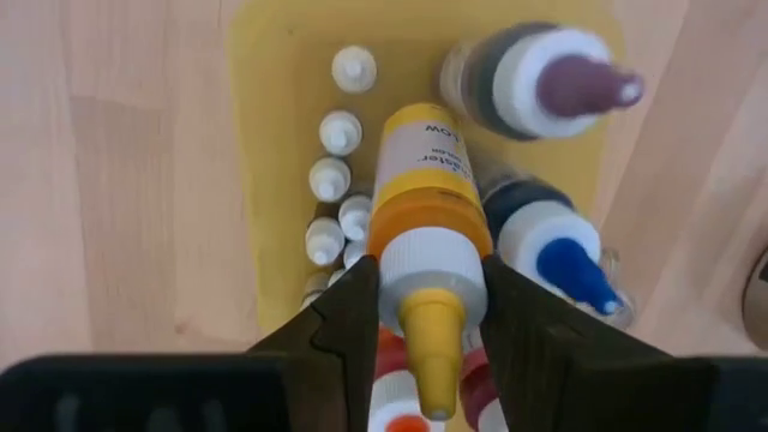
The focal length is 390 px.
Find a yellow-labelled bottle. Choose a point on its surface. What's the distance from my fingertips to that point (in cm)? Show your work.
Where the fingertips would meet: pixel (423, 282), depth ≈ 10.9 cm
Yellow-labelled bottle: pixel (430, 244), depth ≈ 9.8 cm
Forward = object depth - fingertip depth = 9.8 - 10.9 = -1.1 cm
Right of the fingertips ≈ 0.1 cm
Down from the fingertips ≈ -1.1 cm
Distance = √(forward² + right² + down²) = √((-1.1)² + 0.1² + (-1.1)²) = 1.6 cm
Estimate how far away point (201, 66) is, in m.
0.185
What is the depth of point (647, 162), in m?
0.221
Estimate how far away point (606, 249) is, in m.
0.234
